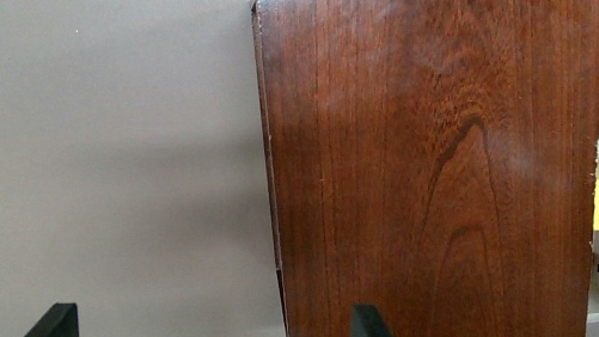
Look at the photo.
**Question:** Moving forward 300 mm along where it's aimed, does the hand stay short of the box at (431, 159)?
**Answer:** No.

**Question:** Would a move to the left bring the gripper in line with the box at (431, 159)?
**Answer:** No.

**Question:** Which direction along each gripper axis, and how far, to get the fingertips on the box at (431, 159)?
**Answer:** Right 154 mm / up 30 mm / forward 196 mm.

